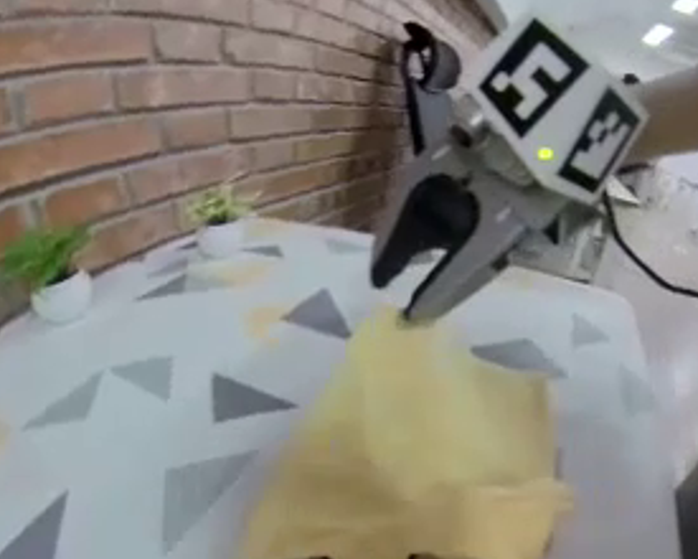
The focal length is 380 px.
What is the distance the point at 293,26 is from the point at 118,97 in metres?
0.376

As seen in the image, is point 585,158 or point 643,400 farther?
point 643,400

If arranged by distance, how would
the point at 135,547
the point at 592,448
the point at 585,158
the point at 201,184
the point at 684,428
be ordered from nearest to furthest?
the point at 135,547, the point at 585,158, the point at 592,448, the point at 201,184, the point at 684,428

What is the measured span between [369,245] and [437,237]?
0.241m

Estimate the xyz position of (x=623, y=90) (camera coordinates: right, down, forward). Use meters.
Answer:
(0.132, -0.102, 0.163)

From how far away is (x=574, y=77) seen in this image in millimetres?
165

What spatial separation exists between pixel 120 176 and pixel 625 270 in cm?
314.0

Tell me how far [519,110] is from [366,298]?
23.7 centimetres

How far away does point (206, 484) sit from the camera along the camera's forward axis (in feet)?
0.604

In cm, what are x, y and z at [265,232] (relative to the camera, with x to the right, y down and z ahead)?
(-12.5, -7.2, 58.2)

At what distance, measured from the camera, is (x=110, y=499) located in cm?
17.1

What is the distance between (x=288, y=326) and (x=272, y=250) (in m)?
0.198

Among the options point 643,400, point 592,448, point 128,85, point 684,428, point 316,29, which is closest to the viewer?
point 592,448

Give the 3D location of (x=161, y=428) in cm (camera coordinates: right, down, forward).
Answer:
(-12.5, 9.2, 22.3)

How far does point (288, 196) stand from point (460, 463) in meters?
0.667

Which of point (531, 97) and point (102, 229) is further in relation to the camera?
point (102, 229)

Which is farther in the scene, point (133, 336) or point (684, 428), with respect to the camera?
point (684, 428)

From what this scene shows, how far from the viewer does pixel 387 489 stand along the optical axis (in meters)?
0.174

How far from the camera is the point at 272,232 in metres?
0.583

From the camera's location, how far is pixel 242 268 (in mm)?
459

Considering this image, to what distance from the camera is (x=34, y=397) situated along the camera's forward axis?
24.7cm

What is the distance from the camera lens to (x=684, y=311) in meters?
2.010

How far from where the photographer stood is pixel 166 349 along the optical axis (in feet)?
1.003
